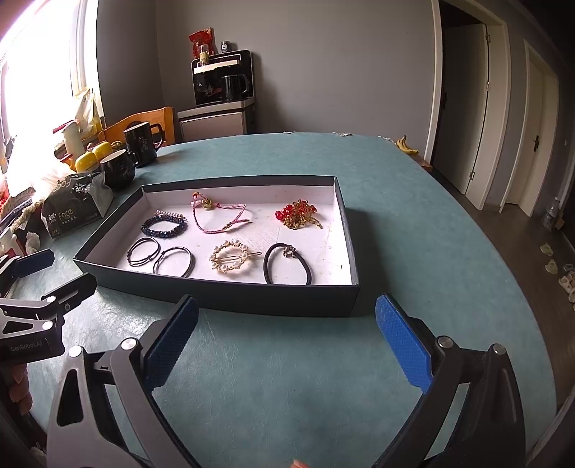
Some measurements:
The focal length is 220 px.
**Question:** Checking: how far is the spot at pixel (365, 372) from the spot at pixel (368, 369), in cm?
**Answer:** 0.4 centimeters

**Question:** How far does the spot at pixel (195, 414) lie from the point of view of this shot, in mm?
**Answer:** Around 104 millimeters.

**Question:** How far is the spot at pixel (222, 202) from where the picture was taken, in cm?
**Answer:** Maybe 29.9 centimeters.

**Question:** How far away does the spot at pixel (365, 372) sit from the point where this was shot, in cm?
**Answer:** It's about 12.6 centimeters away.

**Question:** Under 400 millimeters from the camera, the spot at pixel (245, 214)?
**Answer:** yep

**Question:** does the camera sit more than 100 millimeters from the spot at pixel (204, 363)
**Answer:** yep

